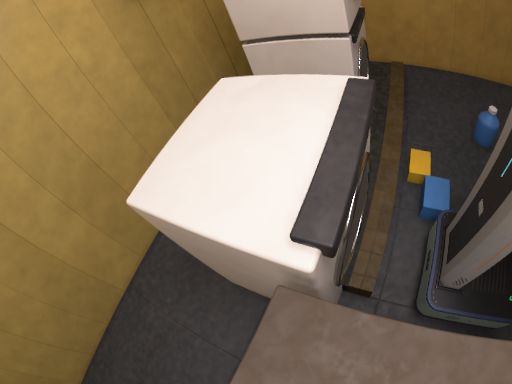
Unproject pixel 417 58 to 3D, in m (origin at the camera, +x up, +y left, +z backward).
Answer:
(1.349, -1.632, -1.919)

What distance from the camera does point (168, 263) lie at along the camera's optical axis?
1.597 meters

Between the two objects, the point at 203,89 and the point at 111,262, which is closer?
the point at 111,262

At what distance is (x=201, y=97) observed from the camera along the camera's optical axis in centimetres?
190.5

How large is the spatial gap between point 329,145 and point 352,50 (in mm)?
797

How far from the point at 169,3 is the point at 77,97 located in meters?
0.954

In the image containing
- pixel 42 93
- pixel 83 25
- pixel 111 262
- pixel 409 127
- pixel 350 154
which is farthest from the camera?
pixel 409 127

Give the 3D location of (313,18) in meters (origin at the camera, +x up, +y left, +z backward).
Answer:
(0.792, -0.262, -0.936)

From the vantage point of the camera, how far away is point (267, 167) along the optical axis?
59.8cm

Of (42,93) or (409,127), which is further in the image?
(409,127)

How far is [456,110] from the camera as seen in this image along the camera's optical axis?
5.029ft

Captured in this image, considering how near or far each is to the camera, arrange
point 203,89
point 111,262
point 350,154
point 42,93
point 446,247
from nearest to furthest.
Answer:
point 350,154 → point 446,247 → point 42,93 → point 111,262 → point 203,89

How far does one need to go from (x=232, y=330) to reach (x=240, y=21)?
5.385ft

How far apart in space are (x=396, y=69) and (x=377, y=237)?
1.617m

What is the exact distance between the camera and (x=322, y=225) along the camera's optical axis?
17.59 inches

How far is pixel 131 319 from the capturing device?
4.658 ft

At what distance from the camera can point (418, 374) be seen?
28.8 cm

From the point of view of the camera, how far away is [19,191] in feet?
2.850

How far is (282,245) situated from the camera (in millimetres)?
472

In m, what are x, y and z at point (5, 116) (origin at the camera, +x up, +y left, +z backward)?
(0.360, 1.194, -0.729)

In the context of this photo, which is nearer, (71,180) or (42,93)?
(42,93)

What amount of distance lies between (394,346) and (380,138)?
1.408 metres

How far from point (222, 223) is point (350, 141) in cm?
34.3
